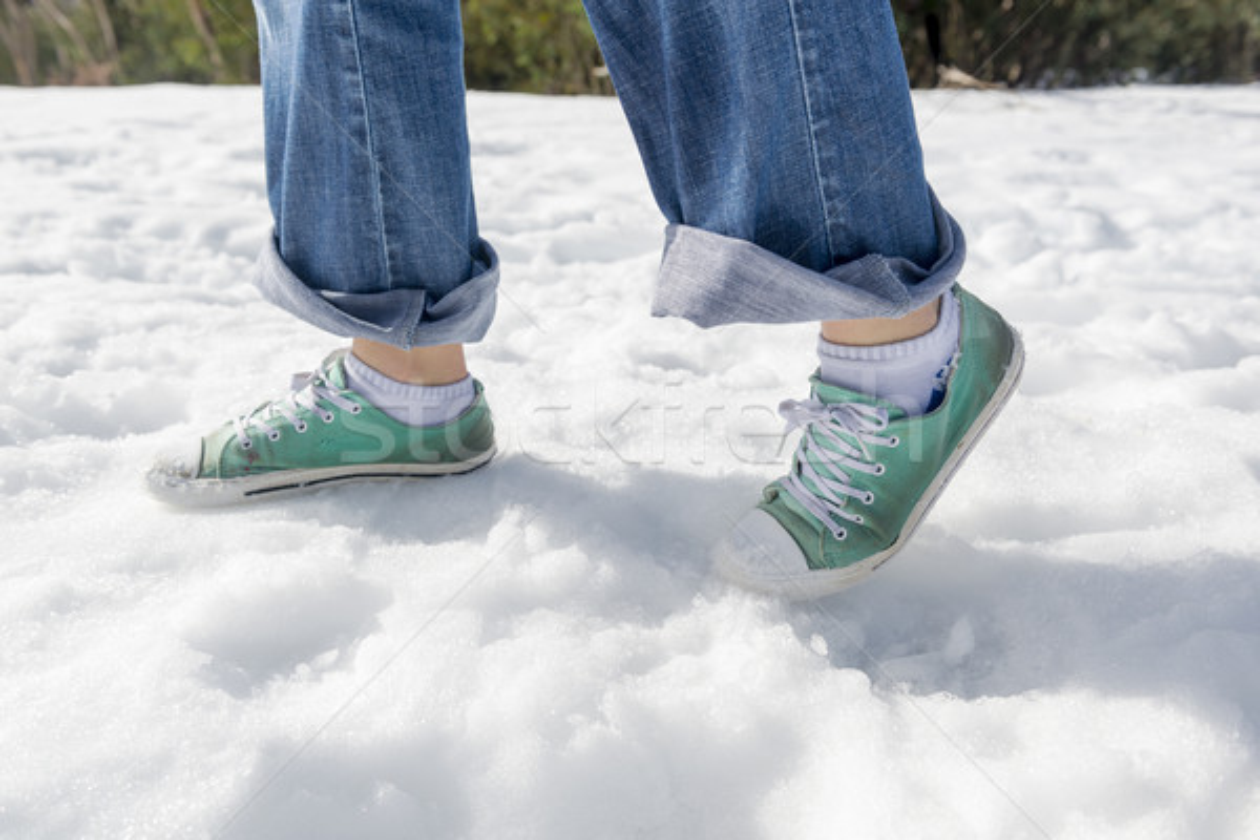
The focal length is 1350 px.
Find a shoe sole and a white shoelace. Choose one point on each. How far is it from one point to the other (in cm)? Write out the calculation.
Shoe sole: at (299, 481), depth: about 105.6 cm
White shoelace: at (834, 456), depth: about 95.0 cm
Gap across the image: about 40.4 cm
Depth gap = 105.6 - 95.0 = 10.6 cm
Straight-line distance = sqrt(gap across the image^2 + depth gap^2) = sqrt(40.4^2 + 10.6^2) = 41.8 cm
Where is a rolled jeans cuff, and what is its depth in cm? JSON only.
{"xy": [794, 288], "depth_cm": 85.3}
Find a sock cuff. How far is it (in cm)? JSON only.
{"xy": [899, 347], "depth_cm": 92.1}
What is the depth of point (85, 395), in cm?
121.0
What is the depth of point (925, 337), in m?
0.923
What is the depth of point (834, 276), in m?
0.854
